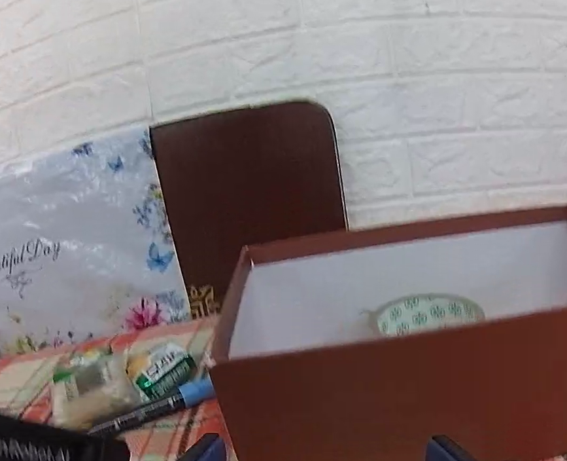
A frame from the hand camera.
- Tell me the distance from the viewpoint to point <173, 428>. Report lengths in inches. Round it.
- 14 in from the camera.
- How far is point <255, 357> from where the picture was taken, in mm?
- It's roughly 217 mm from the lens.
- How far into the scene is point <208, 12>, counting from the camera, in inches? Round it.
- Its depth is about 22 in.
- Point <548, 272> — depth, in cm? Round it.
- I'd say 38 cm.
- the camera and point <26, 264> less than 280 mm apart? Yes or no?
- No
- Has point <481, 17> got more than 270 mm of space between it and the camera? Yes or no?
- Yes
